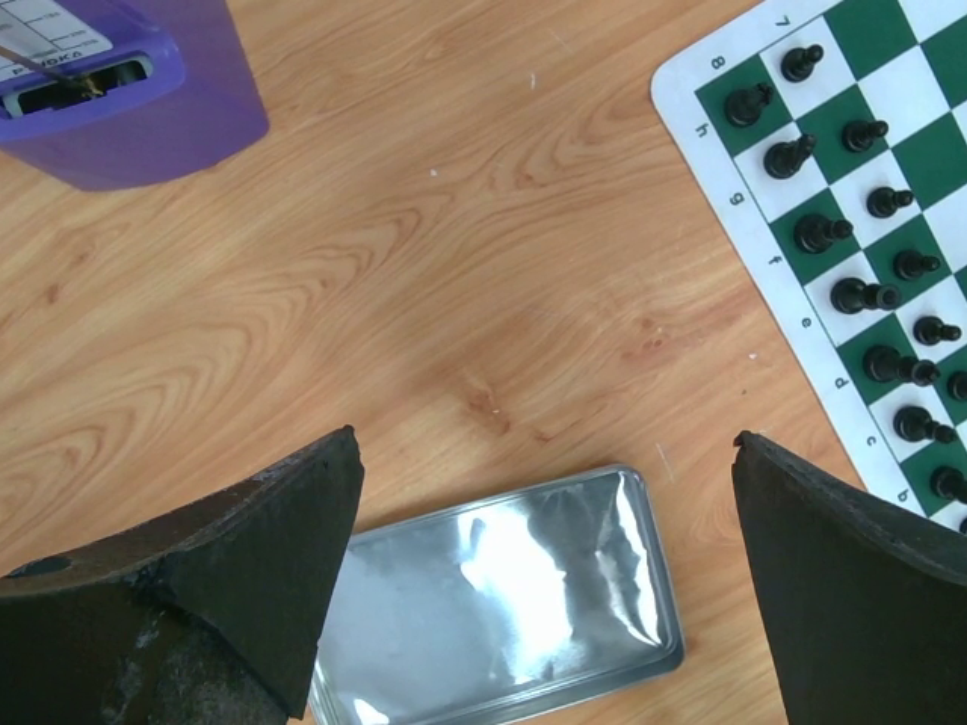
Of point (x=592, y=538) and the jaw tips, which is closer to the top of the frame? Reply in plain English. The jaw tips are nearer the top of the frame than point (x=592, y=538).
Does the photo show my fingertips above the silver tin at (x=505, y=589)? Yes.
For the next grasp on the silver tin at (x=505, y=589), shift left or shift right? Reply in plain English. Easy: left.
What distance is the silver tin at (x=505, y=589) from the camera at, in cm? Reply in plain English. The camera is 34 cm from the silver tin at (x=505, y=589).
